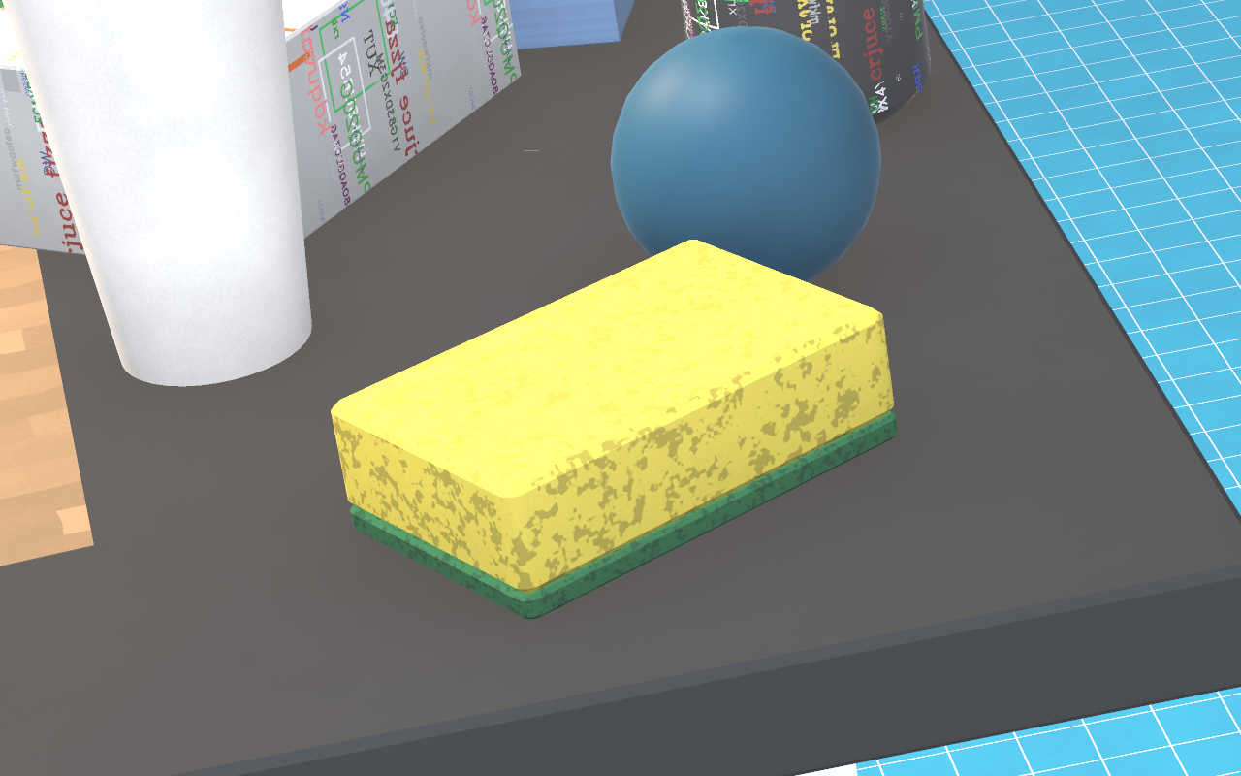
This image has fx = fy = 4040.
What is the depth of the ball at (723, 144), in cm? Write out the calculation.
Actual size ≈ 6.5 cm
Endpoints: (616, 127), (879, 169)
Size in the image = sqrt((879 - 616)^2 + (169 - 127)^2) = 266 px
Distance = focal length * actual size / size in the image = 4040 * 6.5 / 266 = 98.7 cm
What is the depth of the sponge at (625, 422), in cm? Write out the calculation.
Actual size ≈ 12.4 cm
Endpoints: (373, 538), (874, 309)
Size in the image = sqrt((874 - 373)^2 + (538 - 309)^2) = 551 px
Distance = focal length * actual size / size in the image = 4040 * 12.4 / 551 = 90.9 cm
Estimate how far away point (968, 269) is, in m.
1.001
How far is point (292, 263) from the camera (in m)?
1.005
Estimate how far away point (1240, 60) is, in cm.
329.6
